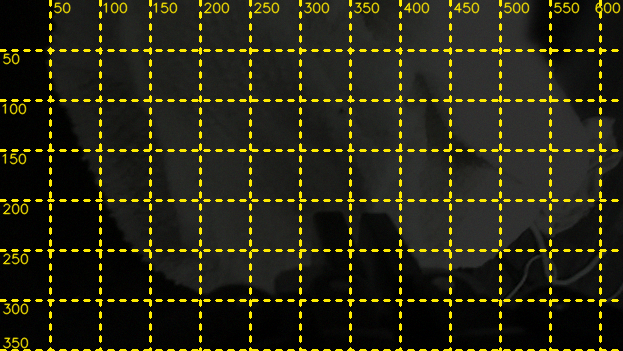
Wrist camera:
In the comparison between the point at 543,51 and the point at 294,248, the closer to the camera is the point at 294,248.
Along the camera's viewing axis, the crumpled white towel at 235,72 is 19.6 centimetres out.
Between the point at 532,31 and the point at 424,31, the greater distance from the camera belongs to the point at 532,31.
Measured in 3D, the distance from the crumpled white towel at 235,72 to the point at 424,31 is 7.1 centimetres.
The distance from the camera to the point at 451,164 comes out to 25.3 centimetres.
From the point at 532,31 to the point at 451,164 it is 12.0 centimetres.
